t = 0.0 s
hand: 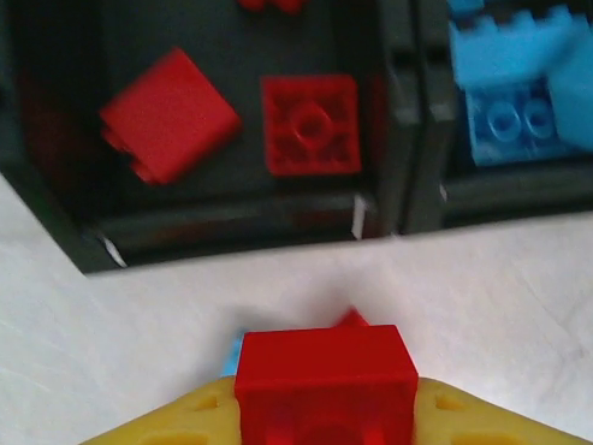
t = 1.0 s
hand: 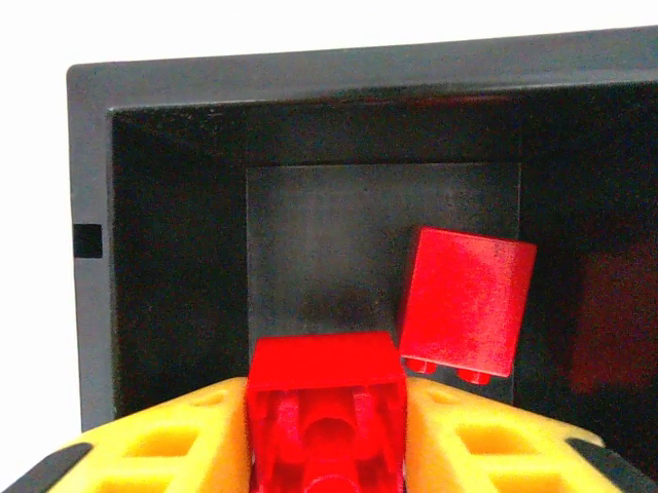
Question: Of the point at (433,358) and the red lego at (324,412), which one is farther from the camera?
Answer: the point at (433,358)

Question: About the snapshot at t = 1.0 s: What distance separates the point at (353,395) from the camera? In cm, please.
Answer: 7.9cm

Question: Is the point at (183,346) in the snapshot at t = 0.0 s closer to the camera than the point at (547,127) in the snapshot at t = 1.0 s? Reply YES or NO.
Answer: NO

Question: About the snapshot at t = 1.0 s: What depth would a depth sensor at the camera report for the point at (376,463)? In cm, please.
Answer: 7.9cm

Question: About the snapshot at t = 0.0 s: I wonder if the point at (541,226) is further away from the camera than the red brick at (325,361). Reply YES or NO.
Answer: YES

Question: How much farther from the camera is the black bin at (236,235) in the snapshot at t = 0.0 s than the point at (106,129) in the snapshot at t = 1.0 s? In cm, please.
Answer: 10.2cm

